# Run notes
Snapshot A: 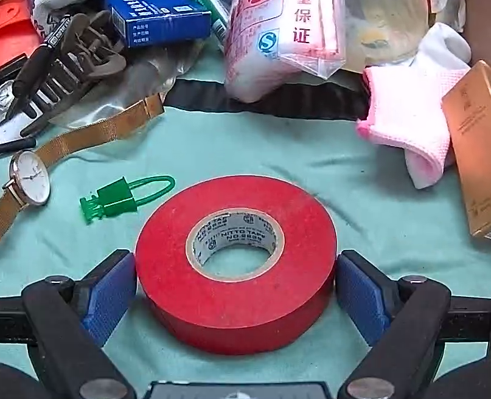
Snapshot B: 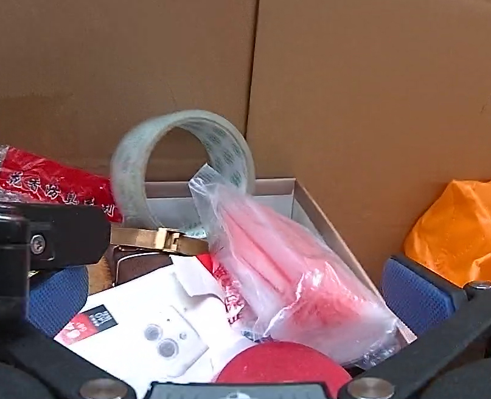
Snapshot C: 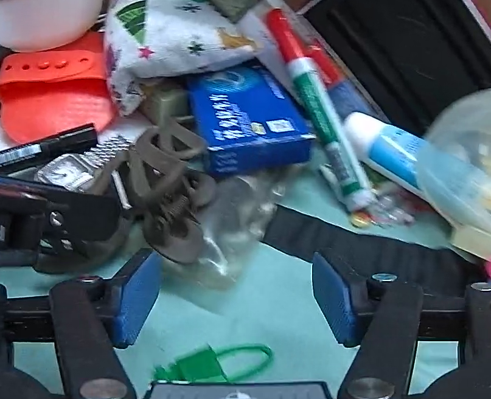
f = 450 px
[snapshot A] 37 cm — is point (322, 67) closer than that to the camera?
yes
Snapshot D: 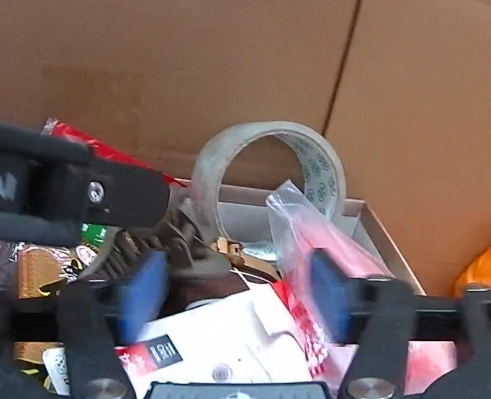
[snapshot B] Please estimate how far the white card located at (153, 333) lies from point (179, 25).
21.2 cm
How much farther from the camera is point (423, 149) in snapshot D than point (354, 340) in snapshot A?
17.4 cm
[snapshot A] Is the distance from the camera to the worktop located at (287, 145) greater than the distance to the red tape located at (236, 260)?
yes
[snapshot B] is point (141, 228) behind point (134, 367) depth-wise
yes
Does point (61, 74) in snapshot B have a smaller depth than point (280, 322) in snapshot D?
no
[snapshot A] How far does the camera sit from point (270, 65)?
21.8 cm
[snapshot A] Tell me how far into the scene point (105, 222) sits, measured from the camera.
20.2 cm
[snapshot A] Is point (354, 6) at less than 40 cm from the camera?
yes
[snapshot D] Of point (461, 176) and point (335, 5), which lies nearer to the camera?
point (335, 5)
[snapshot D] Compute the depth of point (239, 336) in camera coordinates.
17.4 cm
